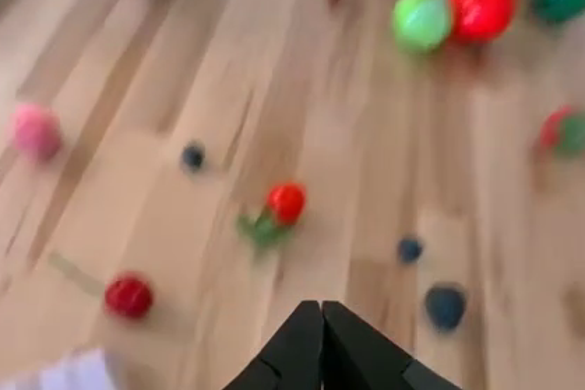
Question: Do you know how wide the red cherry at (x=126, y=297) is in centimeters? Format: JSON
Answer: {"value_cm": 2.4}

Question: distance from camera to the red cherry at (x=126, y=297) in centimeters? Format: JSON
Answer: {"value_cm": 23.9}

